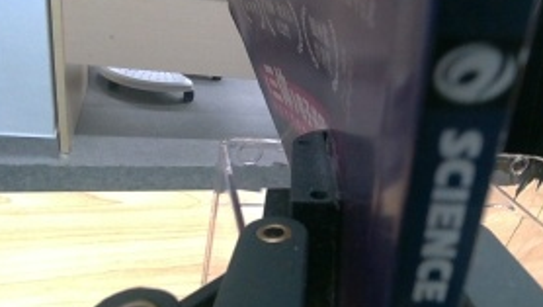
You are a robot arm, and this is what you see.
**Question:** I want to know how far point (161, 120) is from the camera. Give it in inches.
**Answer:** 73.1 in

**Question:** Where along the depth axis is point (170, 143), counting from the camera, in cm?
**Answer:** 170.3 cm

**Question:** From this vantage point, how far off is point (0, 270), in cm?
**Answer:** 30.8 cm

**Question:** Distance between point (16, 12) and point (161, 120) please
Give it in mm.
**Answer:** 713 mm

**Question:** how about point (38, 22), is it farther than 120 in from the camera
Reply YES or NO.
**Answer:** NO

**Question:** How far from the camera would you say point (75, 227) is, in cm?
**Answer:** 35.4 cm

